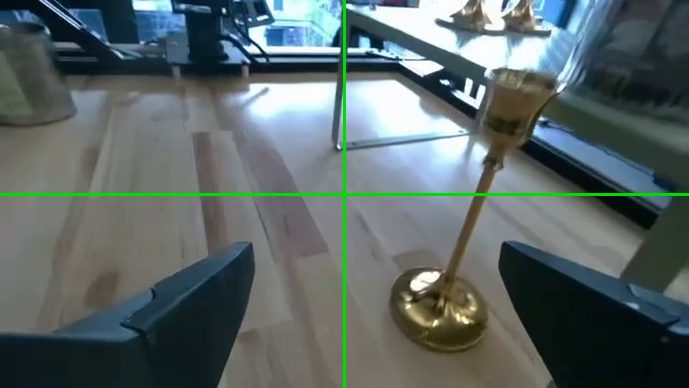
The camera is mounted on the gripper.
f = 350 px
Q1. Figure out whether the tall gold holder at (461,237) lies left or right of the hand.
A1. Right.

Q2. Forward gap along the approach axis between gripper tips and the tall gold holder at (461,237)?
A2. 3.4 in.

